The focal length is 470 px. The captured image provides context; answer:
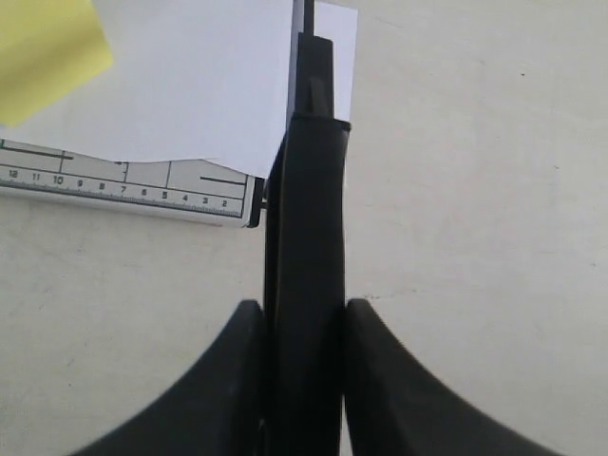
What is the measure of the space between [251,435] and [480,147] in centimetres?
27.8

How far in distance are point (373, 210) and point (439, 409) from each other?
0.24 meters

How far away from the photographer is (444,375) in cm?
30.3

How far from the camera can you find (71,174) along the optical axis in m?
0.23

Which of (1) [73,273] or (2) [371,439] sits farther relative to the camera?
(1) [73,273]

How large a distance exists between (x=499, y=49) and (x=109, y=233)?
0.948 feet

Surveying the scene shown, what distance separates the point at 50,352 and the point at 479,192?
28.0cm

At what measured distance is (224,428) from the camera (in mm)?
69

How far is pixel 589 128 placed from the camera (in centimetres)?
34.6

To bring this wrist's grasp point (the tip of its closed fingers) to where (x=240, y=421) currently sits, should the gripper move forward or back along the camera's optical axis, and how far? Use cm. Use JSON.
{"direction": "back", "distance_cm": 3.6}

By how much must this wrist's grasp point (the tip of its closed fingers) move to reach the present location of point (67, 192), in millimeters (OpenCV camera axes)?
(-115, -39, 114)

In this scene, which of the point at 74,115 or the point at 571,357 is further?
the point at 571,357

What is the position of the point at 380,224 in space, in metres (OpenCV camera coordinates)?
(0.053, 0.015, 0.305)

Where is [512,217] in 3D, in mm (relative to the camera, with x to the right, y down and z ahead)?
(147, 11, 325)

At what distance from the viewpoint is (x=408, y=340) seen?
0.986 ft

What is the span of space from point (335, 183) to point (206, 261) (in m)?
0.18

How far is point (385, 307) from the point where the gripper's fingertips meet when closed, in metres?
0.19

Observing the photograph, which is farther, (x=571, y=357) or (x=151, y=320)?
(x=571, y=357)

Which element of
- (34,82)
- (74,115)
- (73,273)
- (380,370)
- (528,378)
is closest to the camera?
(380,370)

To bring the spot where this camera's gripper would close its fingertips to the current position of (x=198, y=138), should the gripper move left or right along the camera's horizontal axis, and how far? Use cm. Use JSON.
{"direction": "left", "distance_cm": 5.4}

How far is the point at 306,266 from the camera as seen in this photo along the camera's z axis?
106 millimetres

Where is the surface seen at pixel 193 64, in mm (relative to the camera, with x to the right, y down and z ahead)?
(-57, -74, 254)

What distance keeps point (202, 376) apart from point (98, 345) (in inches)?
8.22

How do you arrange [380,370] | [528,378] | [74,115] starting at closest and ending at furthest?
[380,370], [74,115], [528,378]

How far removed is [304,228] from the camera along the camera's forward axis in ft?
0.36

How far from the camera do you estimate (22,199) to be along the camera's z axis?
10.33 inches

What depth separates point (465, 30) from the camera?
334mm
